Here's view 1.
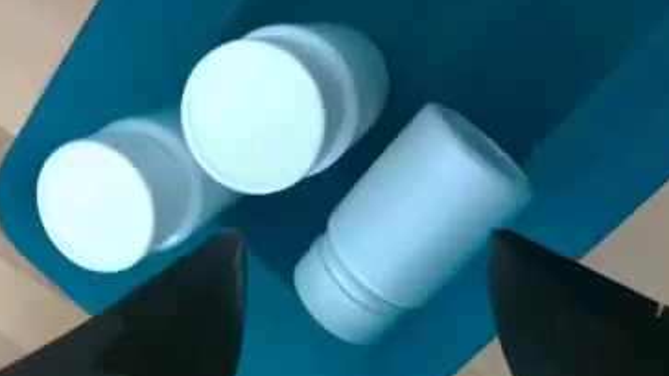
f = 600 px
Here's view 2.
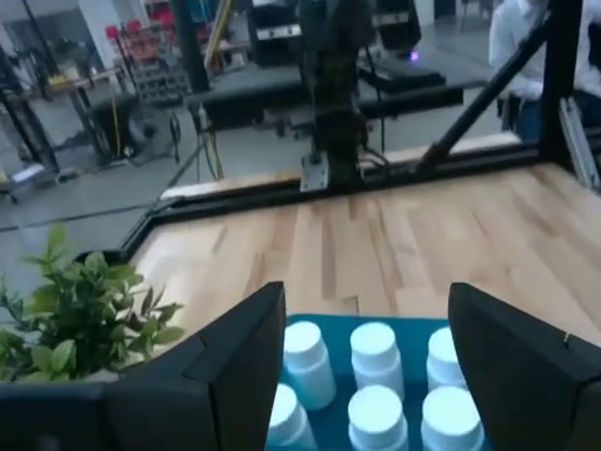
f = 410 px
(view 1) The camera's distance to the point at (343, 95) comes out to 150 mm.
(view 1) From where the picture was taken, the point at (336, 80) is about 146 mm away.
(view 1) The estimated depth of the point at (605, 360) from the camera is 73 mm.
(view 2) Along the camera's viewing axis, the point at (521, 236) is 506 mm out.
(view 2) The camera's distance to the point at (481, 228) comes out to 539 mm.
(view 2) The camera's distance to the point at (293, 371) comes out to 324 mm.
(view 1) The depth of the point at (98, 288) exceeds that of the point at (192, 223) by 79 mm.
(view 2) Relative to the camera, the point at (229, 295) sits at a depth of 519 mm.
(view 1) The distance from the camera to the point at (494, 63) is 194 mm.
